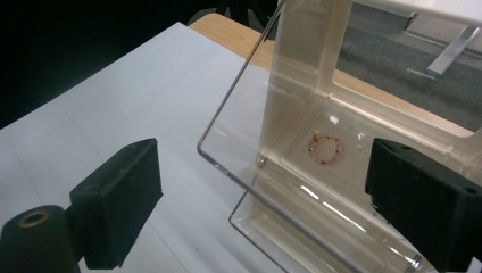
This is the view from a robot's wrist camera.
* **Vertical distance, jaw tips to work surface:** 0.207 metres
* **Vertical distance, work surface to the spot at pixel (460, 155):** 0.132 metres
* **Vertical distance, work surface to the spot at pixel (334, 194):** 0.130 metres
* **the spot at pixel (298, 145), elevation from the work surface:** 0.132 metres
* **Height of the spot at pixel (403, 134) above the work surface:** 0.131 metres
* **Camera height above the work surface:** 0.304 metres
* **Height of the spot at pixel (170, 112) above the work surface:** 0.000 metres
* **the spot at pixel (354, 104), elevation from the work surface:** 0.132 metres
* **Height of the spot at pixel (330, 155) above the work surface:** 0.133 metres
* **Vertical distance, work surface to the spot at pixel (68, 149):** 0.000 metres
